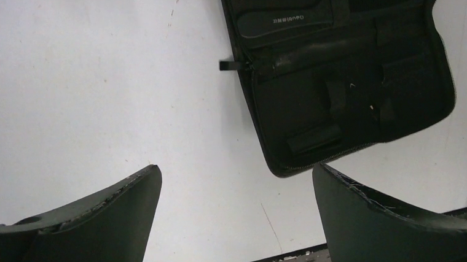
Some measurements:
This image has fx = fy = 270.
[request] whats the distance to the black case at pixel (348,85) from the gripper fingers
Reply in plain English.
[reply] Measured at the fingertips, my distance to the black case is 17.7 centimeters.
